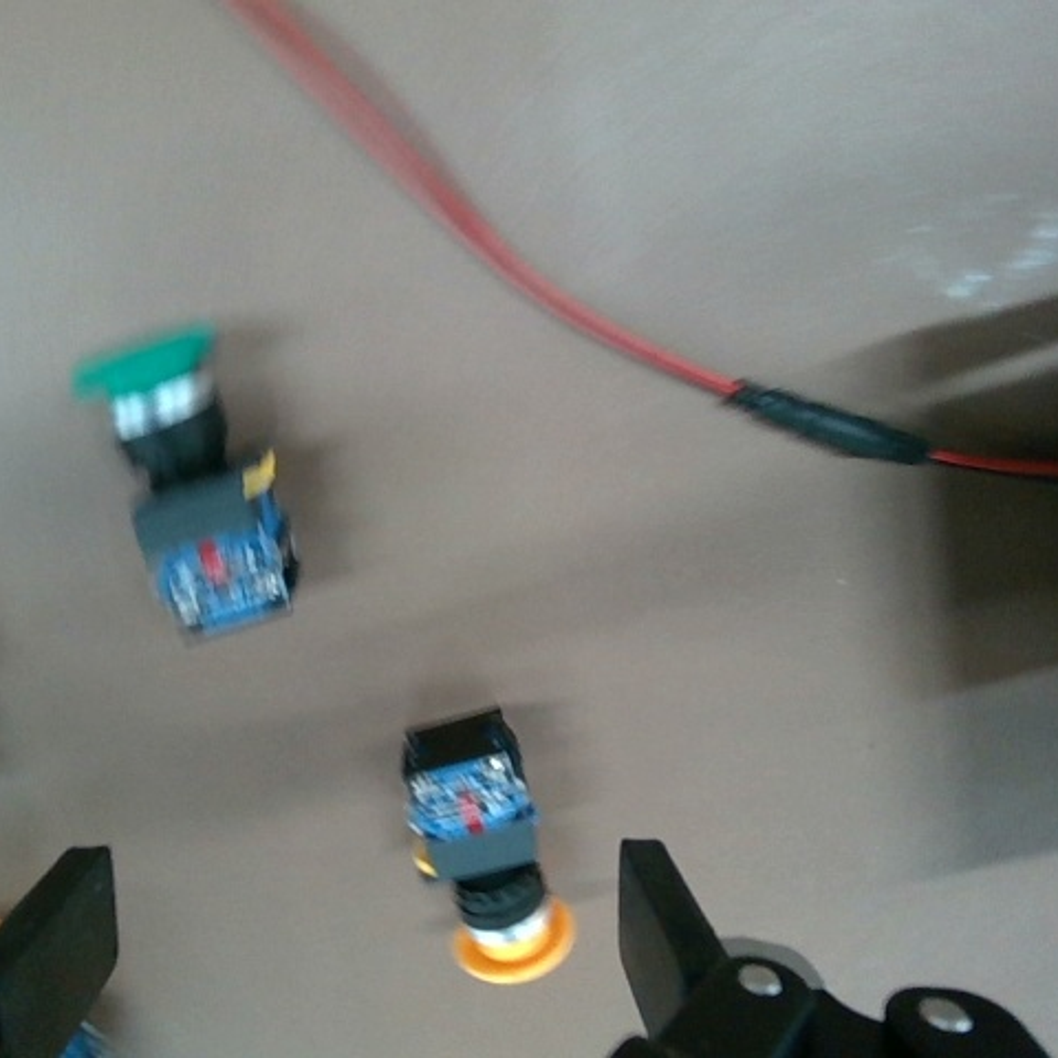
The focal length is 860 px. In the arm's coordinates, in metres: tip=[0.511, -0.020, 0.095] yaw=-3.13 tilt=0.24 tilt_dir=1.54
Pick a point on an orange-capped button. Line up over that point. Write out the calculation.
Orange-capped button: pixel (474, 851)
Spot straight below the gripper: (394, 631)
Gap right in the picture ≈ 0.023 m
Gap up in the picture ≈ -0.060 m
Picture right, in the arm's axes = (cos(yaw), sin(yaw)) = (cos(-3.13), sin(-3.13)) = (-1.000, -0.012)
Picture up, in the arm's axes = (-sin(yaw), cos(yaw)) = (0.012, -1.000)
Move = gap right × picture right + gap up × picture up = 0.023 × (-1.000, -0.012) + (-0.060) × (0.012, -1.000) = (-0.024, 0.060) m
Target = tip + move = (0.511, -0.020) + (-0.024, 0.060) = (0.487, 0.040) m
Distance to move = √((-0.024)² + 0.060²) = 0.065 m
Already lined up (within 0.02 m)? 0.065 ≥ 0.02, so no
